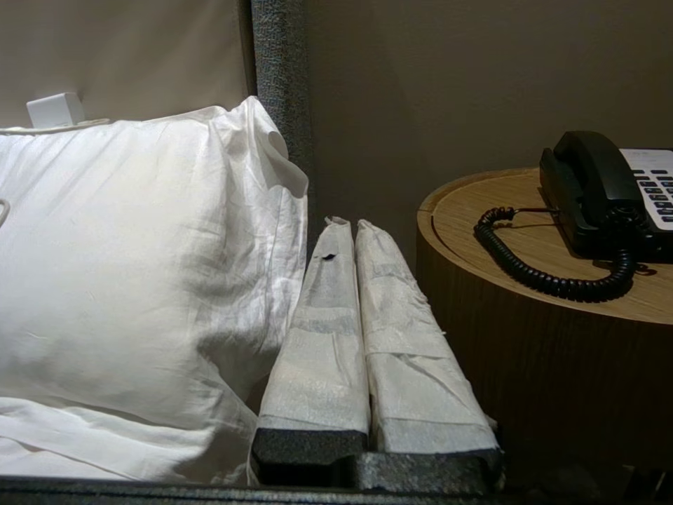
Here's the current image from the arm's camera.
Of the pair the spot at (62, 64) and the spot at (594, 327), the one farther out is the spot at (62, 64).
Of the pair the spot at (104, 409) and the spot at (568, 352), the one farther out is the spot at (568, 352).
Of the pair the spot at (243, 73) and the spot at (585, 217), the one farther out is the spot at (243, 73).
The distance between the camera and the spot at (185, 206) comes out to 0.397 m.
